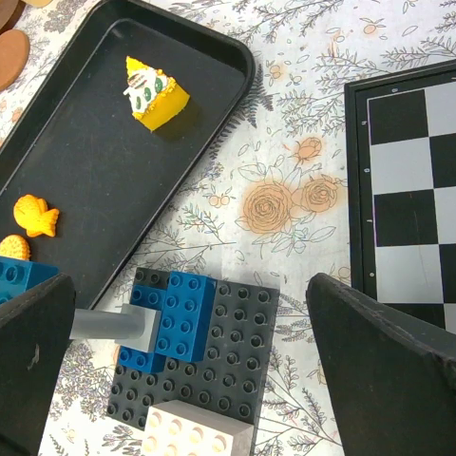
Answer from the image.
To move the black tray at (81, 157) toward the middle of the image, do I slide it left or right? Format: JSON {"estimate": "right"}
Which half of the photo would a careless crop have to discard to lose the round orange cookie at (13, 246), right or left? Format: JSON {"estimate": "left"}
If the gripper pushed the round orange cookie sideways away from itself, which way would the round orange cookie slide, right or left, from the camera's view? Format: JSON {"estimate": "left"}
